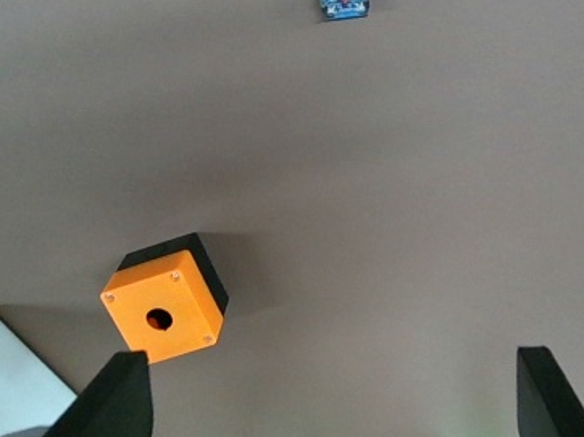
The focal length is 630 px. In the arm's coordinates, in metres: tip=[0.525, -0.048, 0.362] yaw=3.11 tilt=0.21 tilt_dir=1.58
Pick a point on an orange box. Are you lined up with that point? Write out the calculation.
Orange box: at (165, 299)
Spot straight below the gripper: (351, 63)
Error right in the picture ~ -0.155 m
Error up in the picture ~ -0.178 m
Picture right, in the arm's axes = (cos(yaw), sin(yaw)) = (cos(3.11), sin(3.11)) = (-1.000, 0.032)
Picture up, in the arm's axes = (-sin(yaw), cos(yaw)) = (-0.032, -1.000)
Move = error right * picture right + error up * picture up = -0.155 * (-1.000, 0.032) + (-0.178) * (-0.032, -1.000) = (0.161, 0.173) m
New position = tip + move = (0.525, -0.048) + (0.161, 0.173) = (0.686, 0.125) m
Length of the move = sqrt(0.161**2 + 0.173**2) = 0.236 m
Lined up (within 0.02 m)? 0.236 >= 0.02, so no
